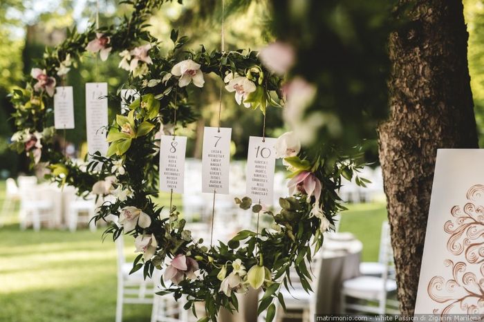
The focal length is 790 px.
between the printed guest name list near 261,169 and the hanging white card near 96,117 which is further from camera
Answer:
the hanging white card
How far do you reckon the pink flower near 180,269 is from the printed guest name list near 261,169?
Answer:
34 cm
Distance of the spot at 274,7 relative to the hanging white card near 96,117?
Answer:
144 cm
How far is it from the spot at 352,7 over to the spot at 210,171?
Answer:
90 cm
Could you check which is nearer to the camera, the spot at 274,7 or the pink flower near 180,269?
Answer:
the spot at 274,7
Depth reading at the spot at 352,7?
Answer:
135 cm
